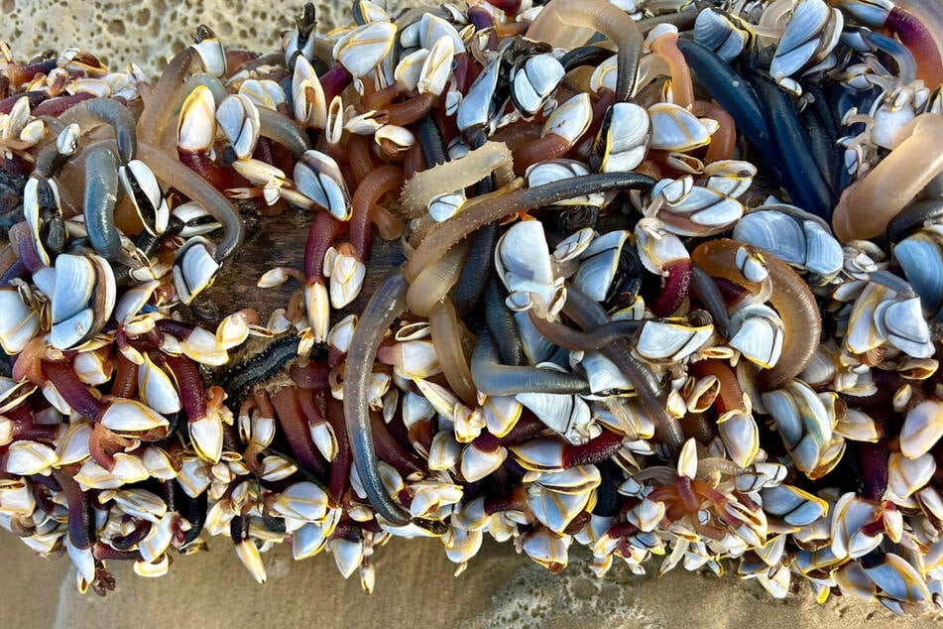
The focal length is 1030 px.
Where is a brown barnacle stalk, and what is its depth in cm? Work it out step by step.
Pixel: (780, 300)
Opposite edges: (721, 238), (810, 359)
Size in pixels = sqrt((810 - 721)^2 + (359 - 238)^2) = 150 px
True size: about 8.3 cm
Distance from the camera = focal length * true size / size in pixels = 1030 * 8.3 / 150 = 57.0 cm
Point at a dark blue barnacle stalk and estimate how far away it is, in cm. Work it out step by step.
Pixel: (792, 148)
Opposite edges: (755, 64), (824, 217)
Size in pixels = sqrt((824 - 755)^2 + (217 - 64)^2) = 168 px
True size: about 9.7 cm
Distance from the camera = focal length * true size / size in pixels = 1030 * 9.7 / 168 = 59.5 cm
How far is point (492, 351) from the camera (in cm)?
57.5
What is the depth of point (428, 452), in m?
0.614
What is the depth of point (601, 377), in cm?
55.2
